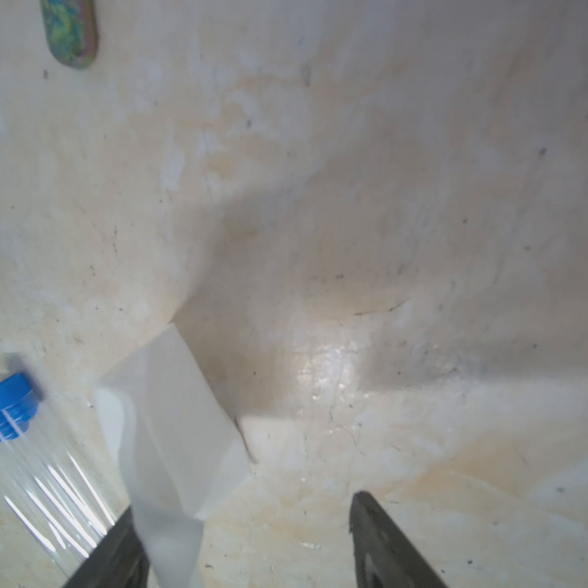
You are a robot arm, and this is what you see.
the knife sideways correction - left by 5 centimetres
